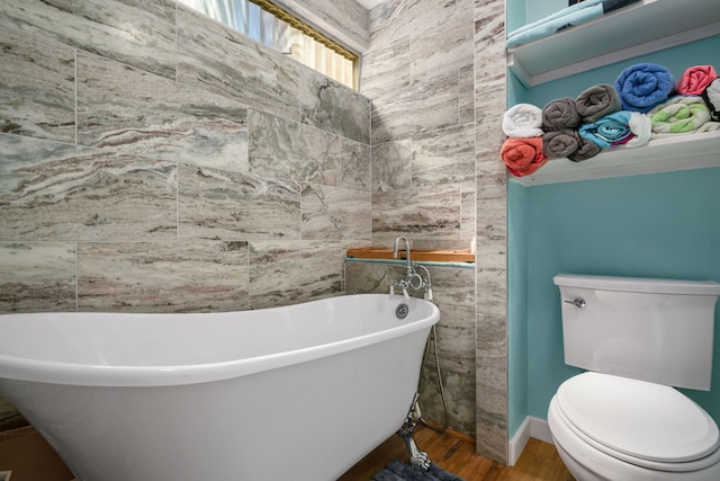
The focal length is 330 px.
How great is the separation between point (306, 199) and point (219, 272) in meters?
0.68

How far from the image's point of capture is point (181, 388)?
727 mm

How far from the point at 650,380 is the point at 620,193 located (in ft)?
2.58

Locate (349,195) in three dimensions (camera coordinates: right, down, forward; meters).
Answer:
(-0.08, -0.32, 2.33)

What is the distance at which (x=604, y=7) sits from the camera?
1.25 metres

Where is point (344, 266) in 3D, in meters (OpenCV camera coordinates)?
(-0.10, 0.18, 2.27)

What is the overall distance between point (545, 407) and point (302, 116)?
2.13 meters

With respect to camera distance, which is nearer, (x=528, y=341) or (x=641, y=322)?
(x=641, y=322)

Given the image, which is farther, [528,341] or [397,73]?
[397,73]

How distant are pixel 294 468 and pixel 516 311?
1204 millimetres

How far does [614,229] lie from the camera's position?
1502 millimetres

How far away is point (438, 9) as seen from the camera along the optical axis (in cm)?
211

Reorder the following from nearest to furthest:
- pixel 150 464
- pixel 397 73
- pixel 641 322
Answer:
pixel 150 464
pixel 641 322
pixel 397 73

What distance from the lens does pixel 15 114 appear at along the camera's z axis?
117 centimetres

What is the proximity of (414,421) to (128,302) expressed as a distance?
4.48 feet

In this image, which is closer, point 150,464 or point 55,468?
point 150,464

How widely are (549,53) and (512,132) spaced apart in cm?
49

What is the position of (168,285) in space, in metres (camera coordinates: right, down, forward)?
(-0.89, 0.21, 1.52)

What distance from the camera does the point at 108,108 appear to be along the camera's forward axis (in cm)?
135

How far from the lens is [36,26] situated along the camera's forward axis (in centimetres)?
121

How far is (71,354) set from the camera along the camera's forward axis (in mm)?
1100

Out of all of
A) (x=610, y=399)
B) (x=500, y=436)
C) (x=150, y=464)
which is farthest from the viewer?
(x=500, y=436)

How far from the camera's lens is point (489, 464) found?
1504mm
